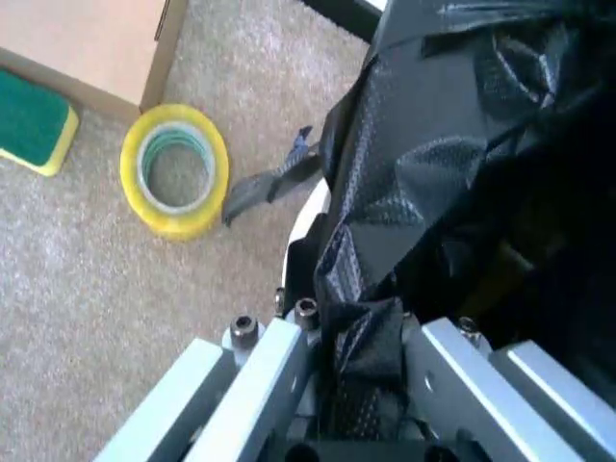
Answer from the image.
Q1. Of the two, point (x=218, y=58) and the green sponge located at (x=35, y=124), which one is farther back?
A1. point (x=218, y=58)

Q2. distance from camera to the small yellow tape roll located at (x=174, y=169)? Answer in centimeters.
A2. 40.0 cm

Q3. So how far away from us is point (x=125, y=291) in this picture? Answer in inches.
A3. 14.3 in

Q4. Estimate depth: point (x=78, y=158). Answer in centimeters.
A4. 36.7 cm

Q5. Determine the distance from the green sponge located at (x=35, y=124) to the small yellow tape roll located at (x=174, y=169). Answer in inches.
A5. 5.7 in

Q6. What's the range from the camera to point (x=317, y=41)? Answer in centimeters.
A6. 49.2 cm

